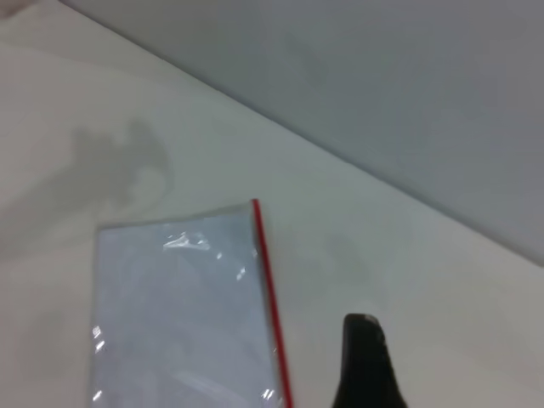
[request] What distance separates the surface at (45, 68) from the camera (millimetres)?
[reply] approximately 883 mm
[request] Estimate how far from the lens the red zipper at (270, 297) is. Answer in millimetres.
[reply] approximately 682 mm
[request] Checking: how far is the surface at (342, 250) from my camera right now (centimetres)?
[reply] approximately 73.0 cm
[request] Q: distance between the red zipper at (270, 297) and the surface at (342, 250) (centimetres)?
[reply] approximately 12.7 cm
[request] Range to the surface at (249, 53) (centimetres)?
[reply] approximately 74.5 cm
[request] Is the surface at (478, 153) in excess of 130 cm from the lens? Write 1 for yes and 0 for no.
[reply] 0
